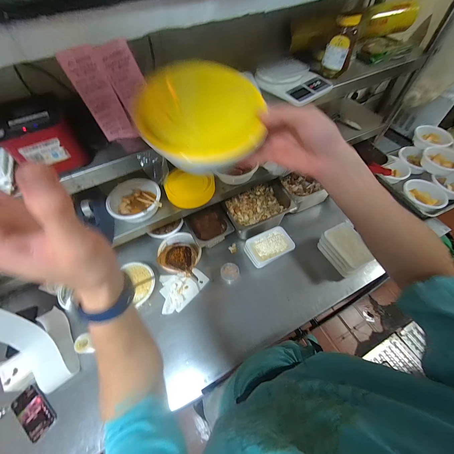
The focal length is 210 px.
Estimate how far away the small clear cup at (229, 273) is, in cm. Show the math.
Opposite edges: (230, 262), (230, 284)
Actual size: about 8.6 cm
Size in the image = 284 - 262 = 22 px
Depth = focal length * actual size / size in the image = 210 * 8.6 / 22 = 82.1 cm
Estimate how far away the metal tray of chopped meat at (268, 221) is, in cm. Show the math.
Opposite edges: (231, 222), (290, 195)
Actual size: about 27.1 cm
Size in the image = sqrt((290 - 231)^2 + (222 - 195)^2) = 65 px
Depth = focal length * actual size / size in the image = 210 * 27.1 / 65 = 87.6 cm
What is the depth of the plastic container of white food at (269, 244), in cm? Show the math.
Opposite edges: (248, 257), (288, 234)
Actual size: about 18.1 cm
Size in the image = sqrt((288 - 248)^2 + (257 - 234)^2) = 46 px
Depth = focal length * actual size / size in the image = 210 * 18.1 / 46 = 82.6 cm
